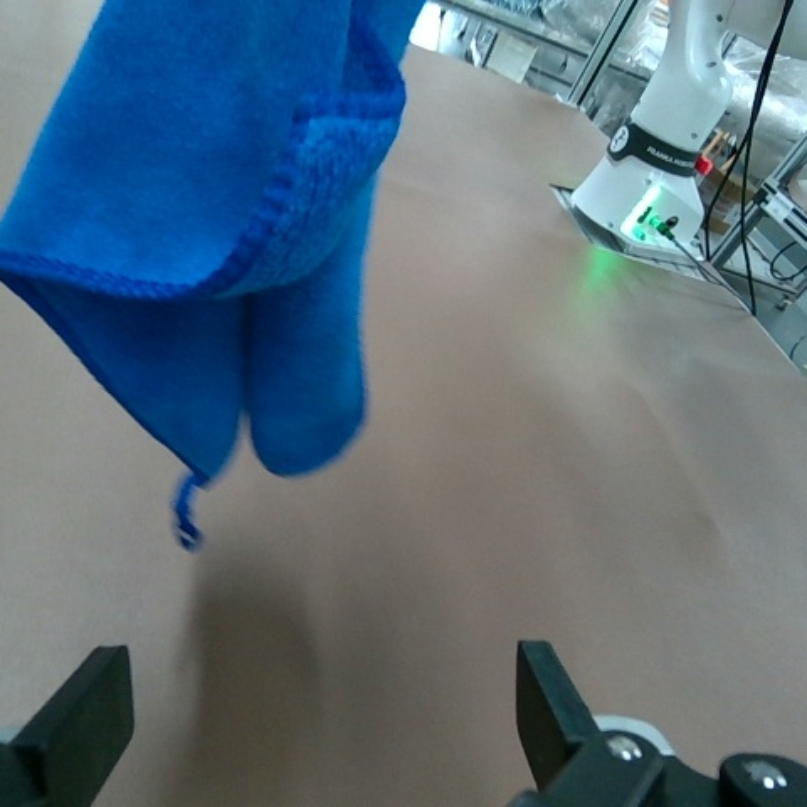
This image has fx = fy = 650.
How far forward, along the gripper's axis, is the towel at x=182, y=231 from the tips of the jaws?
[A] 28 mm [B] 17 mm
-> A
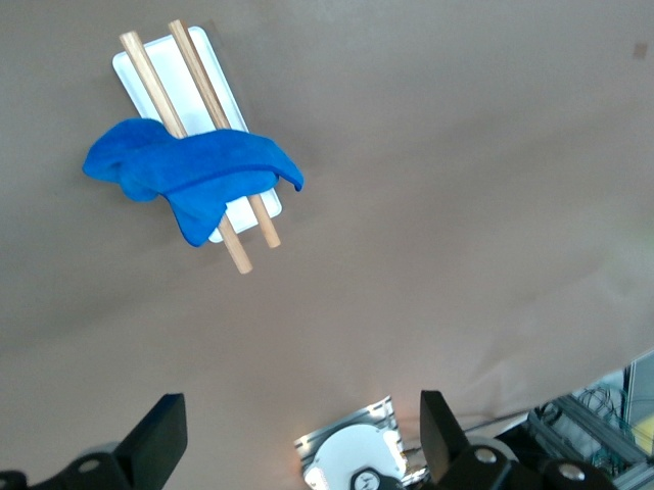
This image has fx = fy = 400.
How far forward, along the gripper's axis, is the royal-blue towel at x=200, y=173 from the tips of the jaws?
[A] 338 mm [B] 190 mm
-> B
